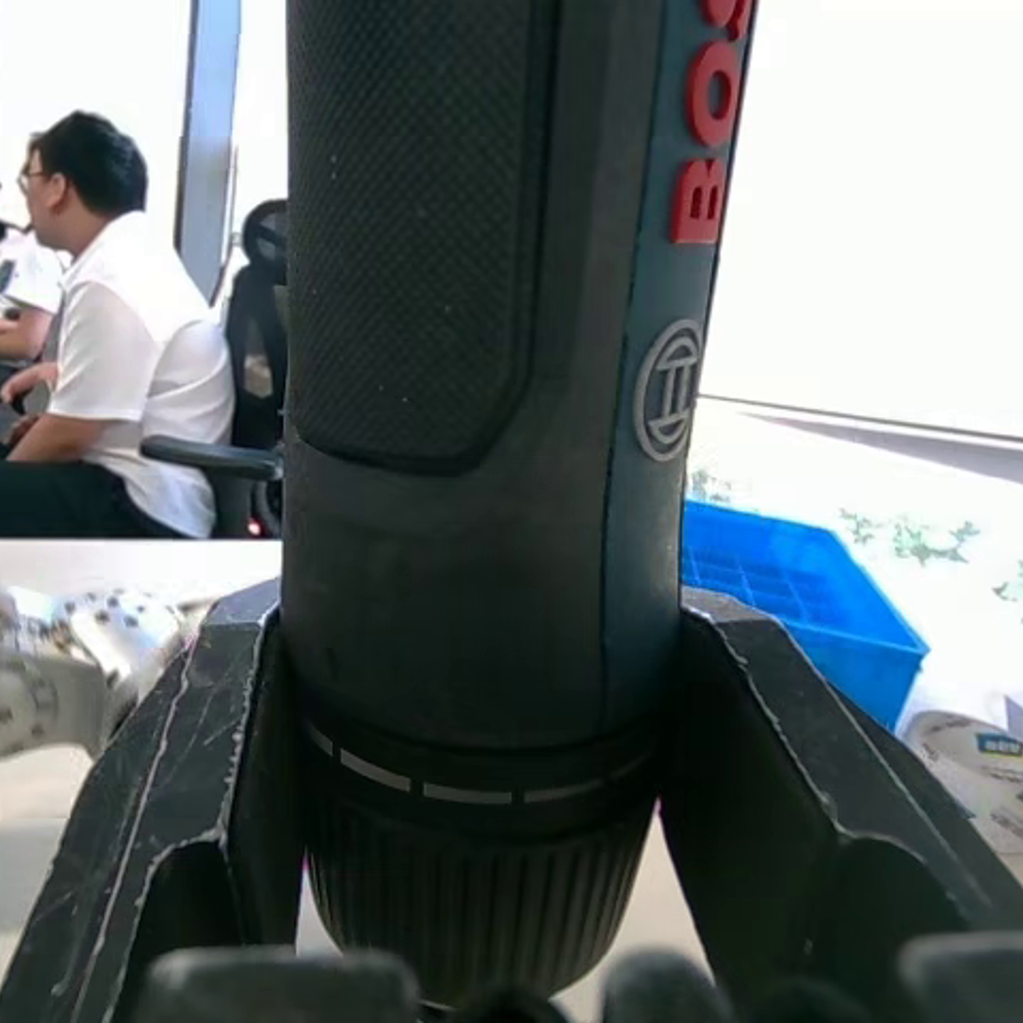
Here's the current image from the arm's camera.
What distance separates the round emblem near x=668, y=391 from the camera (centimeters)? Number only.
6

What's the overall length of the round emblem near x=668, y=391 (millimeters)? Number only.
11

